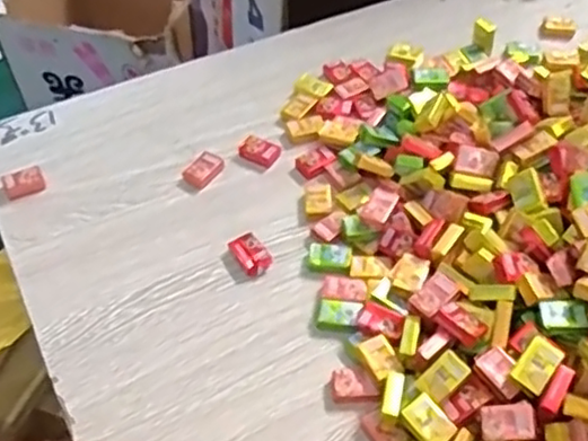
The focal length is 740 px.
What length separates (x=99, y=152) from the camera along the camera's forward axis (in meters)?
0.545

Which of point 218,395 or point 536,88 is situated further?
point 536,88

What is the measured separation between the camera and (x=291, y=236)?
483mm

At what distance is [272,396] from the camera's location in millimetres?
405

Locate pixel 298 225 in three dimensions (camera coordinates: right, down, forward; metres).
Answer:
(0.003, 0.003, 0.487)

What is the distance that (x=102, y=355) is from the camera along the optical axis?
42.9 cm

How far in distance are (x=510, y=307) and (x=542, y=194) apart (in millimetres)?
80

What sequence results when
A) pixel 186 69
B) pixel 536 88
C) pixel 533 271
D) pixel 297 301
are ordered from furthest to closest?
pixel 186 69
pixel 536 88
pixel 297 301
pixel 533 271

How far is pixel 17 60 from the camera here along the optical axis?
4.113 ft

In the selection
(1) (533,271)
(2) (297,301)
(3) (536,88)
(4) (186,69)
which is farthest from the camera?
(4) (186,69)

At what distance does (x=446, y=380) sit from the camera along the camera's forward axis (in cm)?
37.3

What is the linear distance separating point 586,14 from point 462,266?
1.113 feet

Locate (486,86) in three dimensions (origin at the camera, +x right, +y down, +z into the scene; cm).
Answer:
(14.6, -10.1, 55.7)

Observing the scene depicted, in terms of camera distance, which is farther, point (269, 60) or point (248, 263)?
point (269, 60)

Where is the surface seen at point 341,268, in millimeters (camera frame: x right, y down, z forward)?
(29, 30, 454)

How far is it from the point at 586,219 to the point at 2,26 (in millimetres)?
1088

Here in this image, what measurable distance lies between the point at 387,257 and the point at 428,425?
12.0cm

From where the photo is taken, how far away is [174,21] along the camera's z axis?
105.1cm

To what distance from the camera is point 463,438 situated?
365 mm

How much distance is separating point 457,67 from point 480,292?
23.5 centimetres

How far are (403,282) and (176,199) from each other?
0.571 ft

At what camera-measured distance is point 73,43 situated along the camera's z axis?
4.172ft

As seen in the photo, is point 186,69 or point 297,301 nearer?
point 297,301
